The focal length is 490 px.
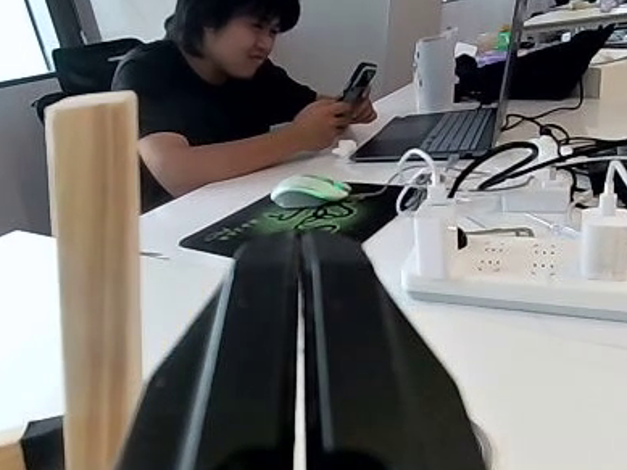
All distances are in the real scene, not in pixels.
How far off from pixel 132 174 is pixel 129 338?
4.5cm

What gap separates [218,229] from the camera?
0.67 metres

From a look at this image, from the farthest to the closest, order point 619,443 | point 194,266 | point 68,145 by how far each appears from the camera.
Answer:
1. point 194,266
2. point 619,443
3. point 68,145

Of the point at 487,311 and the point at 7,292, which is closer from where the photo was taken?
the point at 487,311

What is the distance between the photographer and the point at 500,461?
274 millimetres

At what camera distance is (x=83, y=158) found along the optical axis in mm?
121

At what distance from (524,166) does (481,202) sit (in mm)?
131

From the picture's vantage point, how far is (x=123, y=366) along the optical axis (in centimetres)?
13.3

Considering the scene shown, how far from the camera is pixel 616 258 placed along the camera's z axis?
37.1cm

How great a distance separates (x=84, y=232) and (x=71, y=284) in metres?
0.01

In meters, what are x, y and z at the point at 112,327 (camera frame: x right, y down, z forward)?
(-0.055, 0.025, 0.130)

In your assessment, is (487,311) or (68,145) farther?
(487,311)

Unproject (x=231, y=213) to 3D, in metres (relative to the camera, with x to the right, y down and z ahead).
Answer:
(-0.123, -0.033, 0.725)

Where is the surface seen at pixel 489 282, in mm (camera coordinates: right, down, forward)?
(142, 38, 406)

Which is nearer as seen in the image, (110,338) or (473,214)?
(110,338)

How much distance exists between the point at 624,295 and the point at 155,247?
51.6 cm

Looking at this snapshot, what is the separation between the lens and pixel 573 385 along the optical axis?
0.32 metres

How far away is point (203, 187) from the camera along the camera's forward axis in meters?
0.88

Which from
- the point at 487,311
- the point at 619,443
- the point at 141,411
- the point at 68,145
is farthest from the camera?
the point at 487,311

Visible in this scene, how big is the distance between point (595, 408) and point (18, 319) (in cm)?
51.7

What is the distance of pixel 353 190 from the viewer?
73.4 cm

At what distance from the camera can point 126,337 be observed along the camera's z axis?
13.3 cm

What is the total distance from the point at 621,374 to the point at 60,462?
1.060ft
